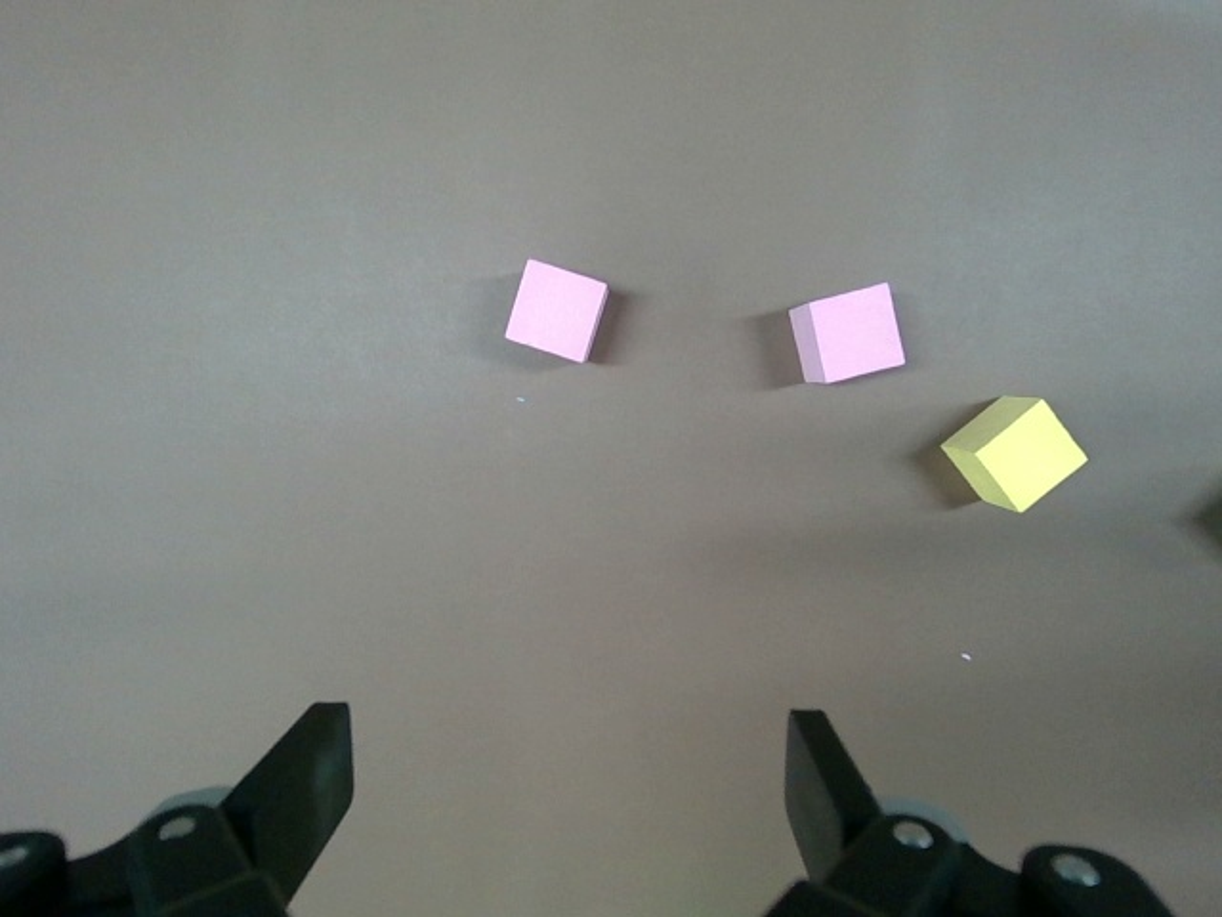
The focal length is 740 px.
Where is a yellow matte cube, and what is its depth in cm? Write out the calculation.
Position in the image: (1016, 449)
Opposite edges: (982, 411), (1046, 492)
Size in pixels = √((1046 - 982)² + (492 - 411)²) = 103 px
Physical size ≈ 8.0 cm
Depth = focal length × physical size / size in pixels = 740 × 8.0 / 103 = 57.5 cm
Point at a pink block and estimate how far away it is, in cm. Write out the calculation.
Position in the image: (558, 306)
Opposite edges: (517, 298), (597, 323)
Size in pixels = √((597 - 517)² + (323 - 298)²) = 84 px
Physical size ≈ 6.1 cm
Depth = focal length × physical size / size in pixels = 740 × 6.1 / 84 = 53.7 cm
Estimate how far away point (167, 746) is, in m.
0.652
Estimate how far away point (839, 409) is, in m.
0.605
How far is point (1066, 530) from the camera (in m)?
0.616
